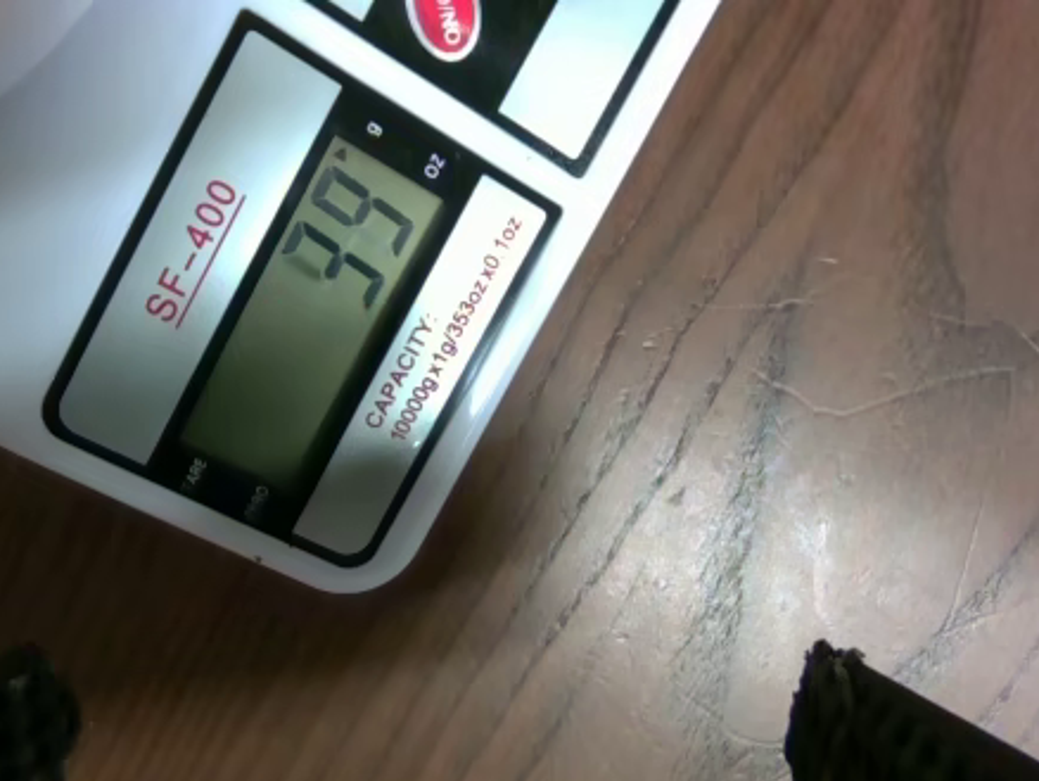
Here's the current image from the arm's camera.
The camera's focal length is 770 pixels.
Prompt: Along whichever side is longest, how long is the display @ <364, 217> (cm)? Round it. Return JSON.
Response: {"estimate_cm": 5}

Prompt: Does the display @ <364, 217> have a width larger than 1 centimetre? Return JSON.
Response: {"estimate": true}

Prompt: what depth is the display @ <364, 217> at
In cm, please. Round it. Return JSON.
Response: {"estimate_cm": 12}

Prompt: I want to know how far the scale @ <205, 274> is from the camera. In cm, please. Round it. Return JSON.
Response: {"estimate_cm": 12}

